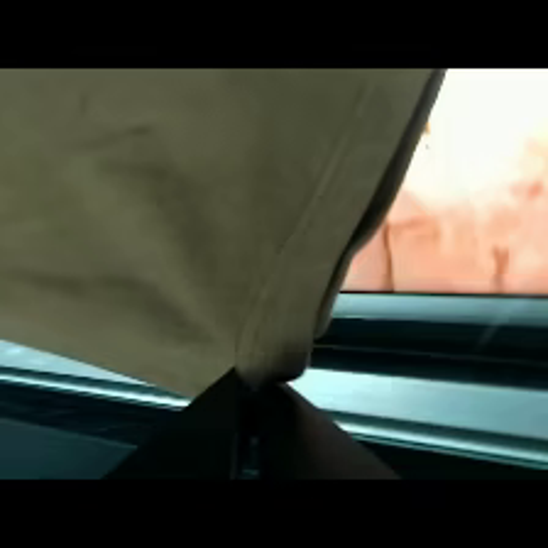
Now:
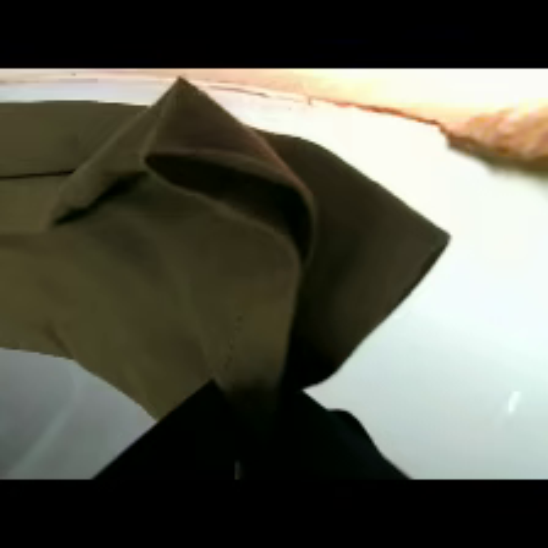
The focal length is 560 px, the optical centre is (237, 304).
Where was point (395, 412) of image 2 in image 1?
out of view
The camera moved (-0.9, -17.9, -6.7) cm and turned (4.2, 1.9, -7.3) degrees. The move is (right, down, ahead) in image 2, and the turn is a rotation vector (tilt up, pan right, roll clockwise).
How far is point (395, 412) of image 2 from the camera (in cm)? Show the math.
In image 1: out of view, so can't triangulate
Estimated depth ≈ 28.0 cm
